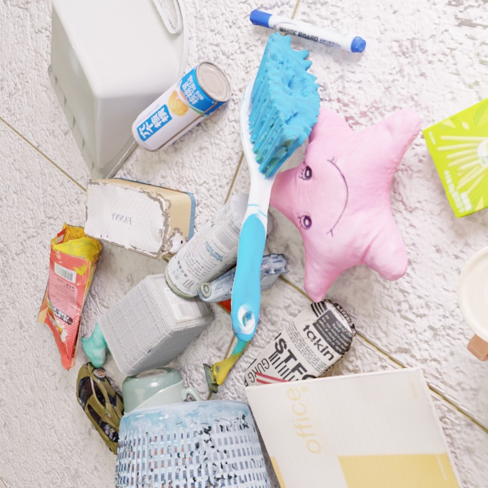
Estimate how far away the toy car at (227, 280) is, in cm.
71.0
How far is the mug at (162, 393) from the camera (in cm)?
81.3
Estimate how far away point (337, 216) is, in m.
0.57
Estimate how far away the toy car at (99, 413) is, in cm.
93.9
